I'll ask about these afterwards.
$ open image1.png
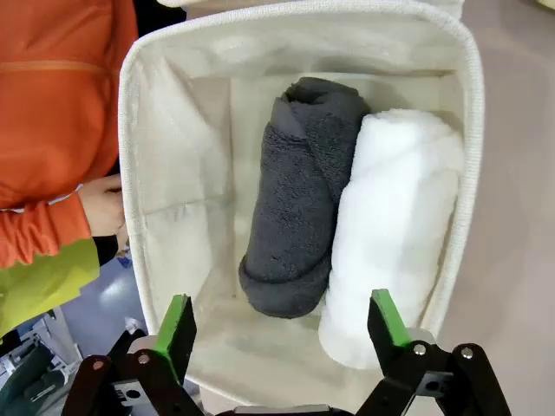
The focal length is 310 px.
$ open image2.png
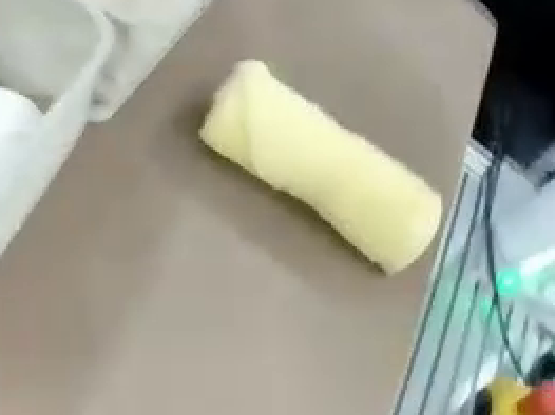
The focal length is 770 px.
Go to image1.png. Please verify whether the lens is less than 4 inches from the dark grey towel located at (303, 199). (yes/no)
no
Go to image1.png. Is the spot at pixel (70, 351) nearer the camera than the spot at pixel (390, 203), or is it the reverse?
the spot at pixel (390, 203)
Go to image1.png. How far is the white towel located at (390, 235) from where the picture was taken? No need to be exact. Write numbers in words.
seven inches
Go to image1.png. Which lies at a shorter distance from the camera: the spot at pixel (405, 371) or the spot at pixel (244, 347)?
the spot at pixel (405, 371)
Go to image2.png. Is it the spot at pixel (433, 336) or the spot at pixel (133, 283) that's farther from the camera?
the spot at pixel (433, 336)
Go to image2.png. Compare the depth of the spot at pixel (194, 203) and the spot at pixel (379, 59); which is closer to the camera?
the spot at pixel (194, 203)
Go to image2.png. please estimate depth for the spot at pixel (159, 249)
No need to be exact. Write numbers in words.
twenty-two inches
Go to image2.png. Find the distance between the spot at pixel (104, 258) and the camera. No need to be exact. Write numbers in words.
twenty-one inches
